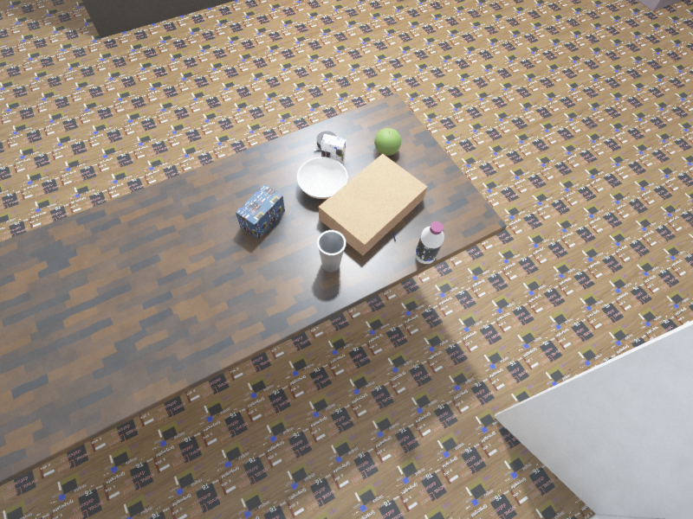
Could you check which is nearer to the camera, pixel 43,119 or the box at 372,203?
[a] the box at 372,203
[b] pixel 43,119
[a] the box at 372,203
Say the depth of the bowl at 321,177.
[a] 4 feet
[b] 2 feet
[a] 4 feet
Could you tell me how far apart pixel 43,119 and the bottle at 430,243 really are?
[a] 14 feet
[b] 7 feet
[b] 7 feet
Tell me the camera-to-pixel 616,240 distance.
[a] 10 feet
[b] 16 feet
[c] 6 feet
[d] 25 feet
[c] 6 feet
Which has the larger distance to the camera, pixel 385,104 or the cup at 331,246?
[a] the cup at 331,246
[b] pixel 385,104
[b] pixel 385,104
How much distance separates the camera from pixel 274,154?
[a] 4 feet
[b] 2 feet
[a] 4 feet
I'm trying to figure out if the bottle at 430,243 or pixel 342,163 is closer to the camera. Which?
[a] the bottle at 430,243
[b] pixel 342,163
[a] the bottle at 430,243
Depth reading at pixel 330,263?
4 feet
